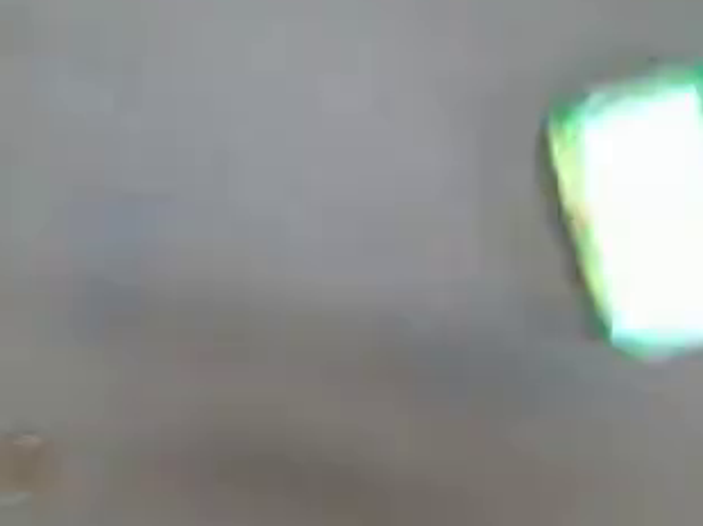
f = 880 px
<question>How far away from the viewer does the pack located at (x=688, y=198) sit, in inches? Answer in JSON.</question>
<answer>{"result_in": 16.9}</answer>
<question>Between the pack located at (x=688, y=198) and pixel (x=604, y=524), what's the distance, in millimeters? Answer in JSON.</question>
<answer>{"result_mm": 189}</answer>
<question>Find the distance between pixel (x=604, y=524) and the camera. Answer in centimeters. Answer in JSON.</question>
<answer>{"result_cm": 49.2}</answer>
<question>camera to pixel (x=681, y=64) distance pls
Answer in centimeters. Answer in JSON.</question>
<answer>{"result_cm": 47.9}</answer>
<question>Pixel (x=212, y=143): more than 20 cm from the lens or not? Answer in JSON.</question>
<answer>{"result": true}</answer>
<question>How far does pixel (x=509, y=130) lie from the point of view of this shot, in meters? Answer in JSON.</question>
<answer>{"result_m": 0.474}</answer>
